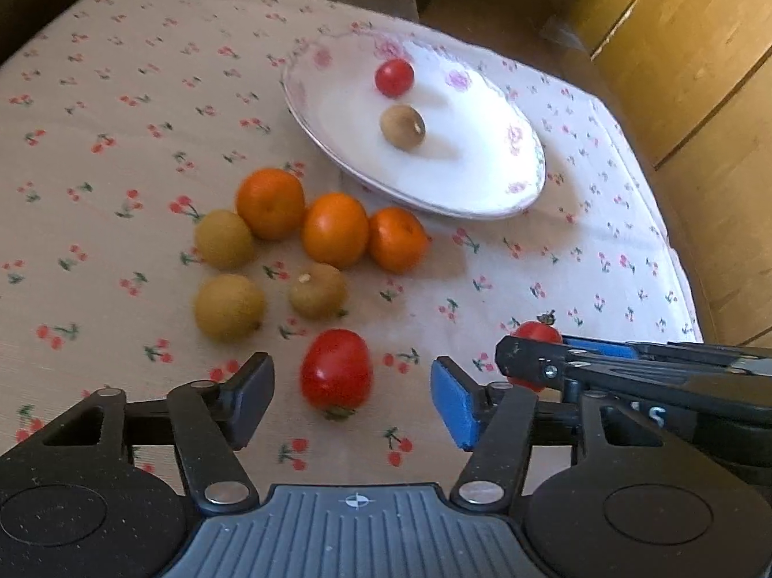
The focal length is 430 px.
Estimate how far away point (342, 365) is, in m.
0.164
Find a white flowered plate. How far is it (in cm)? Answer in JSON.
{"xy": [478, 166], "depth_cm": 28.4}
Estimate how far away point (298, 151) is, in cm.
24.7
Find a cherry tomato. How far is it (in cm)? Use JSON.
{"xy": [529, 327], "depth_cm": 19.3}
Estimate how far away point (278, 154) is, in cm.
24.1
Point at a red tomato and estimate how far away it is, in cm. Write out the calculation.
Pixel: (336, 371)
Opposite edges: (336, 329), (336, 419)
Size in pixels = 419 − 329 = 90 px
Physical size ≈ 3.7 cm
Distance = focal length × physical size ÷ size in pixels = 430 × 3.7 ÷ 90 = 17.7 cm
